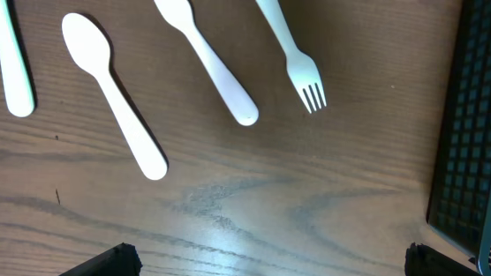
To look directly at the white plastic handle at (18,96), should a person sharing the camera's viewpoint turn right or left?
left
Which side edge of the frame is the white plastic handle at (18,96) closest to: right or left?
left
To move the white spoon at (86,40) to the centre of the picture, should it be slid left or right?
right
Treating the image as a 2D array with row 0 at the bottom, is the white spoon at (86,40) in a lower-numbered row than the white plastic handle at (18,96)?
no
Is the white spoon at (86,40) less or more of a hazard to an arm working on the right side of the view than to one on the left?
less
